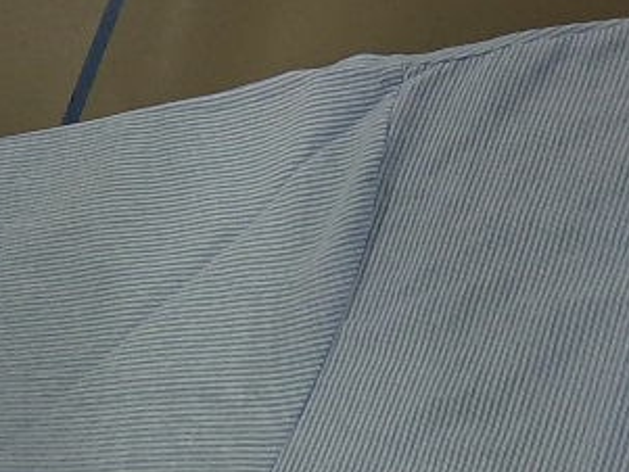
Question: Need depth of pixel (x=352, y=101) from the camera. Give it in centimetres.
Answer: 41.3 cm

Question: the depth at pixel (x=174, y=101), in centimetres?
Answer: 45.6 cm

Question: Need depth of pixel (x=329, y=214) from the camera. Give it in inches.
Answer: 15.7 in

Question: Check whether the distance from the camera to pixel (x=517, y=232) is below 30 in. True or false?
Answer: true

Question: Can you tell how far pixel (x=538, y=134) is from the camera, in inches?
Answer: 14.7 in

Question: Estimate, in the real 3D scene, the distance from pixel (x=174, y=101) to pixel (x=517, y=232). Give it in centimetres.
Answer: 18.1 cm

